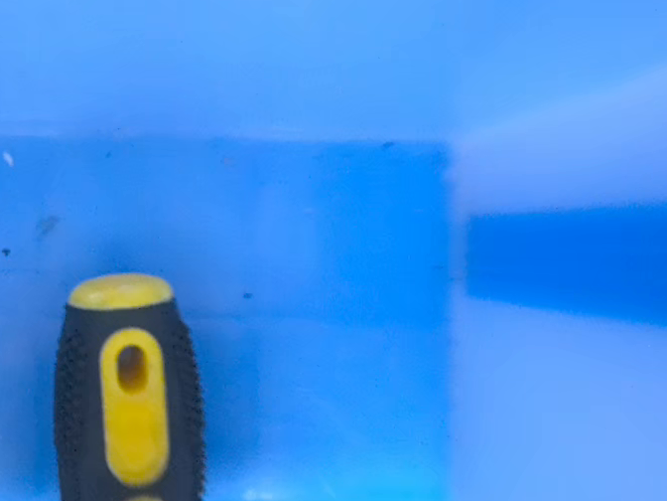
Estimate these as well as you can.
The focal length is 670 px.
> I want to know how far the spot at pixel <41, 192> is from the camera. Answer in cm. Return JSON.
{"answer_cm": 12.2}
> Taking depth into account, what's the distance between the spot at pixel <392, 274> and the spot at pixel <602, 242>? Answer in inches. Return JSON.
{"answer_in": 1.8}
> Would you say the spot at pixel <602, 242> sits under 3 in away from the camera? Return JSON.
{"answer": false}
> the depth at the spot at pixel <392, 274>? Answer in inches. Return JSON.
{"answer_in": 5.7}
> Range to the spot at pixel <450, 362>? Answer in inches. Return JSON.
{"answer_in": 5.8}
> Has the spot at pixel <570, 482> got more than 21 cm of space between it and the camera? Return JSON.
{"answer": false}
